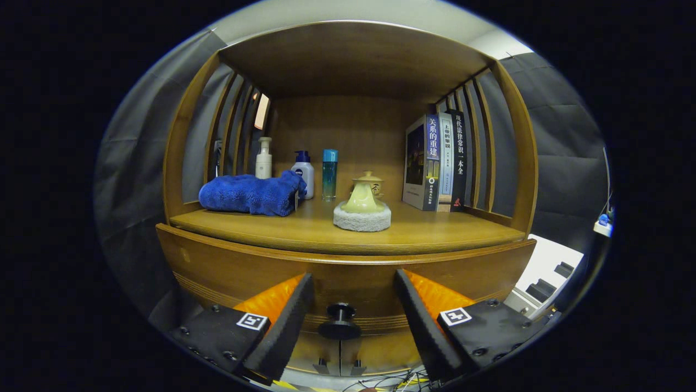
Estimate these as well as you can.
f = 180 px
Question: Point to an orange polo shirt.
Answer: not found

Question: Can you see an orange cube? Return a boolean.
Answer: false

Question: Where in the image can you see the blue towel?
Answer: (250, 193)

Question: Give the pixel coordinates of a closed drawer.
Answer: (227, 270)

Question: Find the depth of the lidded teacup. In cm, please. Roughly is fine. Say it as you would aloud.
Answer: twenty-four centimetres

